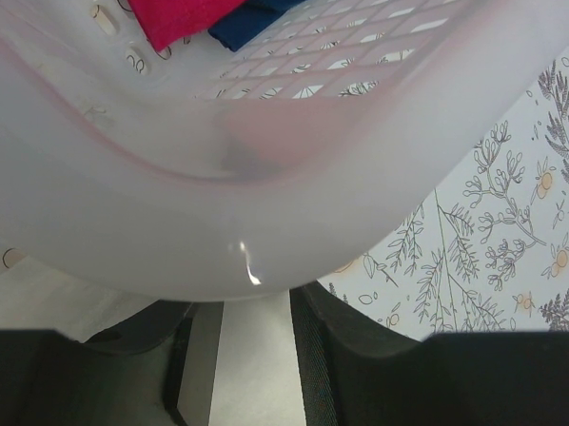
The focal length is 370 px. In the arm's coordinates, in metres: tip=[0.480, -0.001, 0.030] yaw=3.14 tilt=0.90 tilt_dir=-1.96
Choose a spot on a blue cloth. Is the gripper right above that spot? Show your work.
Blue cloth: at (242, 26)
Spot straight below the gripper: (243, 266)
Offset right in the image ~ -0.007 m
Offset up in the image ~ 0.092 m
Image right, in the arm's axes = (cos(yaw), sin(yaw)) = (cos(3.14), sin(3.14)) = (-1.000, 0.002)
Image up, in the arm's axes = (-sin(yaw), cos(yaw)) = (-0.002, -1.000)
Move = offset right * image right + offset up * image up = -0.007 * (-1.000, 0.002) + 0.092 * (-0.002, -1.000) = (0.007, -0.092) m
Goal = tip + move = (0.480, -0.001) + (0.007, -0.092) = (0.487, -0.093) m
Length of the move = sqrt(0.007**2 + (-0.092)**2) = 0.092 m
Lined up (within 0.02 m)? 0.092 >= 0.02, so no
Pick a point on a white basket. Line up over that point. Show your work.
White basket: at (179, 214)
Spot straight below the gripper: (243, 266)
Offset right in the image ~ -0.052 m
Offset up in the image ~ 0.026 m
Image right, in the arm's axes = (cos(yaw), sin(yaw)) = (cos(3.14), sin(3.14)) = (-1.000, 0.002)
Image up, in the arm's axes = (-sin(yaw), cos(yaw)) = (-0.002, -1.000)
Move = offset right * image right + offset up * image up = -0.052 * (-1.000, 0.002) + 0.026 * (-0.002, -1.000) = (0.052, -0.026) m
Goal = tip + move = (0.480, -0.001) + (0.052, -0.026) = (0.532, -0.027) m
Length of the move = sqrt(0.052**2 + (-0.026)**2) = 0.058 m
Lined up before moving (within 0.02 m)? 0.058 >= 0.02, so no
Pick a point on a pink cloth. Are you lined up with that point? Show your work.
Pink cloth: at (170, 17)
Spot straight below the gripper: (243, 266)
Offset right in the image ~ -0.034 m
Offset up in the image ~ 0.087 m
Image right, in the arm's axes = (cos(yaw), sin(yaw)) = (cos(3.14), sin(3.14)) = (-1.000, 0.002)
Image up, in the arm's axes = (-sin(yaw), cos(yaw)) = (-0.002, -1.000)
Move = offset right * image right + offset up * image up = -0.034 * (-1.000, 0.002) + 0.087 * (-0.002, -1.000) = (0.034, -0.087) m
Goal = tip + move = (0.480, -0.001) + (0.034, -0.087) = (0.514, -0.088) m
Length of the move = sqrt(0.034**2 + (-0.087)**2) = 0.093 m
Lined up (within 0.02 m)? 0.093 >= 0.02, so no
